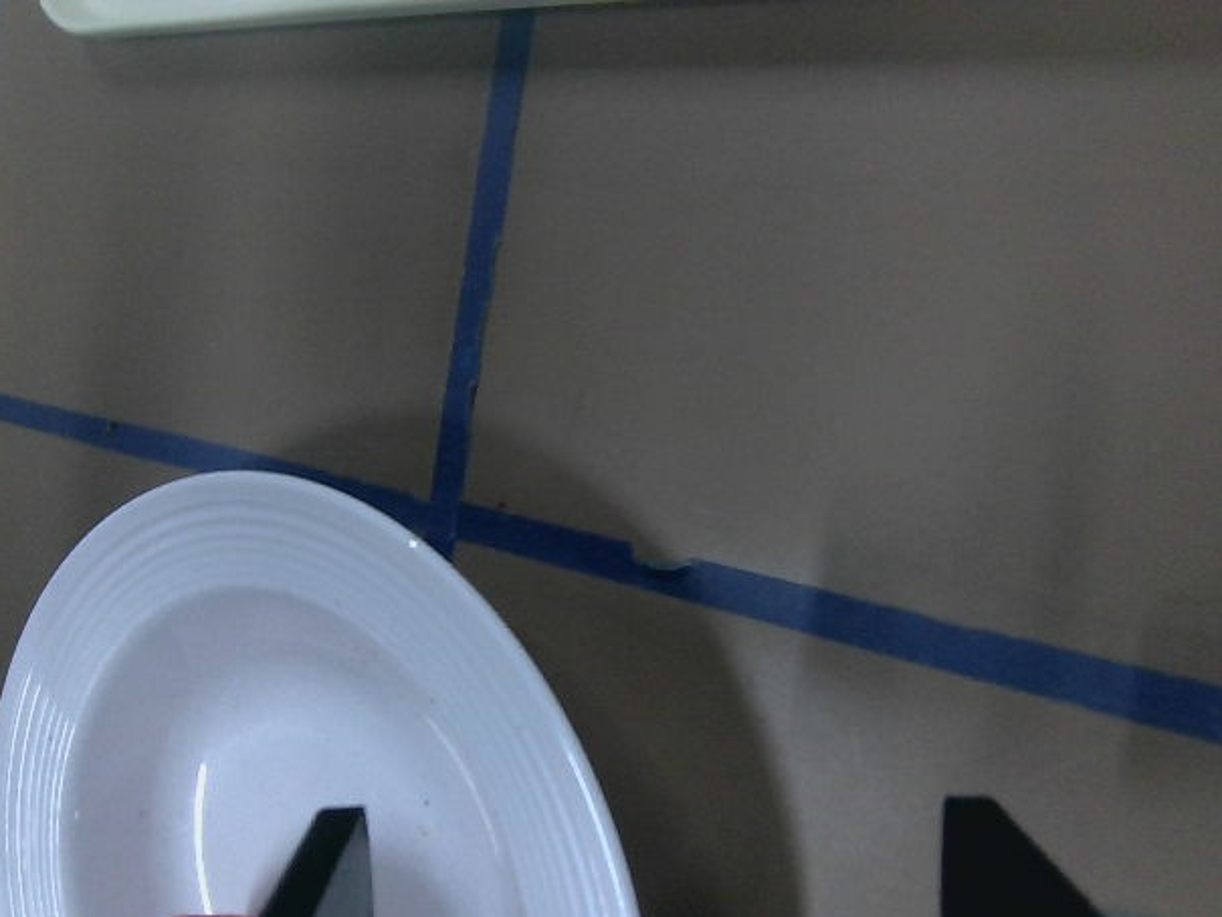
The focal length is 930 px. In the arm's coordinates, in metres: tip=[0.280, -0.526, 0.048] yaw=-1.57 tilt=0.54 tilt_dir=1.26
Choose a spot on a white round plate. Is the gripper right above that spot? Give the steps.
White round plate: pixel (249, 655)
Where the gripper would land: (744, 769)
Offset right in the picture ≈ -0.133 m
Offset up in the picture ≈ 0.020 m
Picture right, in the arm's axes = (cos(yaw), sin(yaw)) = (cos(-1.57), sin(-1.57)) = (0.001, -1.000)
Picture up, in the arm's axes = (-sin(yaw), cos(yaw)) = (1.000, 0.001)
Move = offset right · picture right + offset up · picture up = -0.133 · (0.001, -1.000) + 0.020 · (1.000, 0.001) = (0.020, 0.133) m
Target = tip + move = (0.280, -0.526) + (0.020, 0.133) = (0.300, -0.393) m
Length of the move = √(0.020² + 0.133²) = 0.134 m
Lined up (within 0.02 m)? 0.134 ≥ 0.02, so no
